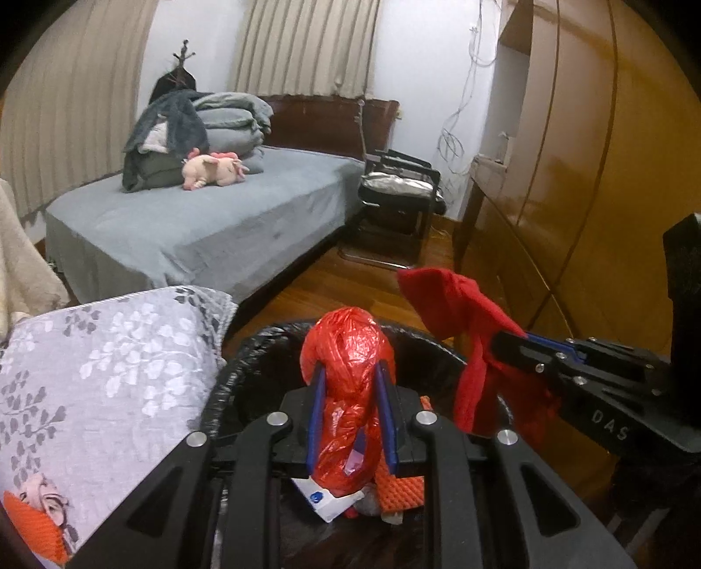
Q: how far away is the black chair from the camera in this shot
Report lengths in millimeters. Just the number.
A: 1297
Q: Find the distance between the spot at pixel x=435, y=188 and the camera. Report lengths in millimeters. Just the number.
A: 1237
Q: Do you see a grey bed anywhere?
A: Yes.
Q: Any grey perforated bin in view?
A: No.
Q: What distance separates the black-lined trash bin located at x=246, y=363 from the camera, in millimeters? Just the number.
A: 250
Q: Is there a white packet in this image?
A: Yes.
